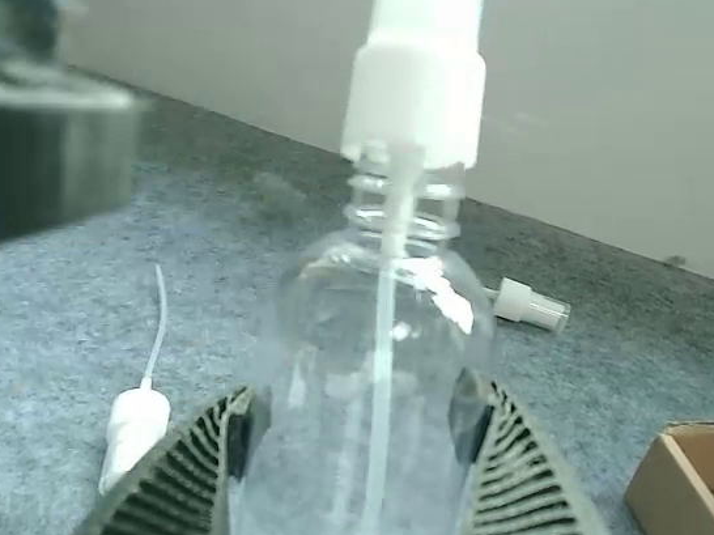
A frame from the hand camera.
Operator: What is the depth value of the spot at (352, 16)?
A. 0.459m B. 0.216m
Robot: A. 0.459m
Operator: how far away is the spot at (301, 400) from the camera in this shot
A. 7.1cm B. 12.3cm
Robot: B. 12.3cm
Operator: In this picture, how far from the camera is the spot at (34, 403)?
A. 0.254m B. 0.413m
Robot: A. 0.254m
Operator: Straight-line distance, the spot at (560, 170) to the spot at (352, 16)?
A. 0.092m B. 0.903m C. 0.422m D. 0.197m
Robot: D. 0.197m
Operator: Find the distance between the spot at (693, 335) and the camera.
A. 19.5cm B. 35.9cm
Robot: B. 35.9cm
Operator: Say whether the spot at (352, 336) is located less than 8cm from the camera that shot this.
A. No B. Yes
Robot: A. No
